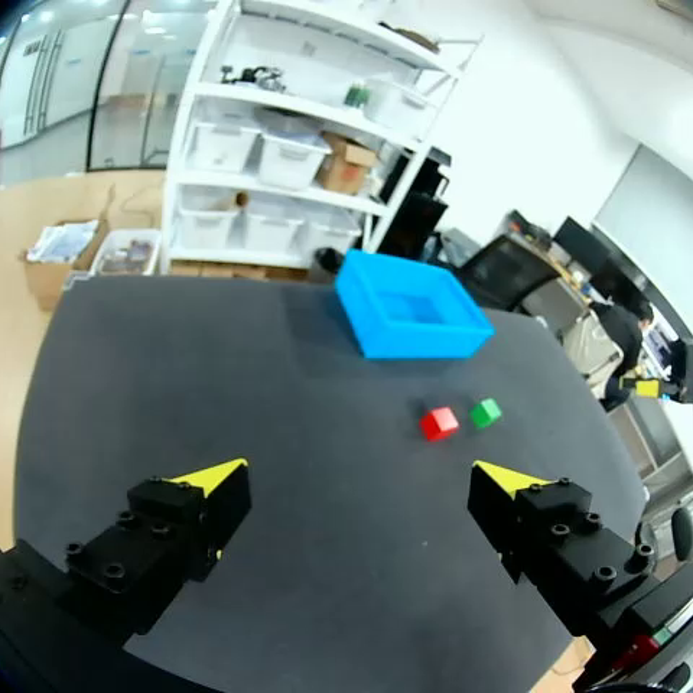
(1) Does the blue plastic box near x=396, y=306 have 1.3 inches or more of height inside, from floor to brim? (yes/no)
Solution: yes
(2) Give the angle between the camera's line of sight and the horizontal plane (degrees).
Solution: about 41 degrees
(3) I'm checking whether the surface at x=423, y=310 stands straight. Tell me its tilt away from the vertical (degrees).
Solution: about 87 degrees
